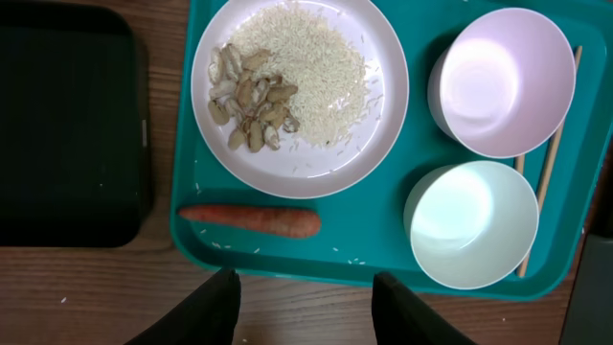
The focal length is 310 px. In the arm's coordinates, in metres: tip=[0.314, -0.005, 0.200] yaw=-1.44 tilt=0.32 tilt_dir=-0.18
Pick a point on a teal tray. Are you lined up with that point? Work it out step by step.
Teal tray: at (360, 212)
Where the gripper would land: (285, 176)
Error right in the picture ≈ 0.074 m
Error up in the picture ≈ -0.038 m
Picture right, in the arm's axes = (cos(yaw), sin(yaw)) = (cos(-1.44), sin(-1.44)) = (0.130, -0.991)
Picture up, in the arm's axes = (-sin(yaw), cos(yaw)) = (0.991, 0.130)
Move = error right × picture right + error up × picture up = 0.074 × (0.130, -0.991) + (-0.038) × (0.991, 0.130) = (-0.028, -0.078) m
New position = tip + move = (0.314, -0.005) + (-0.028, -0.078) = (0.286, -0.083) m
Distance to move = √((-0.028)² + (-0.078)²) = 0.083 m
Lined up (within 0.02 m)? 0.083 ≥ 0.02, so no
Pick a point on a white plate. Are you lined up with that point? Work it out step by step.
White plate: at (307, 172)
Where the gripper would land: (285, 176)
Error right in the picture ≈ 0.020 m
Error up in the picture ≈ 0.002 m
Picture right, in the arm's axes = (cos(yaw), sin(yaw)) = (cos(-1.44), sin(-1.44)) = (0.130, -0.991)
Picture up, in the arm's axes = (-sin(yaw), cos(yaw)) = (0.991, 0.130)
Move = error right × picture right + error up × picture up = 0.020 × (0.130, -0.991) + 0.002 × (0.991, 0.130) = (0.005, -0.020) m
New position = tip + move = (0.314, -0.005) + (0.005, -0.020) = (0.319, -0.025) m
Distance to move = √(0.005² + (-0.020)²) = 0.021 m
Lined up (within 0.02 m)? 0.021 ≥ 0.02, so no
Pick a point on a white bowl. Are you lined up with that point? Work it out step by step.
White bowl: at (471, 207)
Where the gripper would land: (285, 176)
Error right in the picture ≈ 0.190 m
Error up in the picture ≈ -0.035 m
Picture right, in the arm's axes = (cos(yaw), sin(yaw)) = (cos(-1.44), sin(-1.44)) = (0.130, -0.991)
Picture up, in the arm's axes = (-sin(yaw), cos(yaw)) = (0.991, 0.130)
Move = error right × picture right + error up × picture up = 0.190 × (0.130, -0.991) + (-0.035) × (0.991, 0.130) = (-0.010, -0.193) m
New position = tip + move = (0.314, -0.005) + (-0.010, -0.193) = (0.304, -0.198) m
Distance to move = √((-0.010)² + (-0.193)²) = 0.193 m
Lined up (within 0.02 m)? 0.193 ≥ 0.02, so no
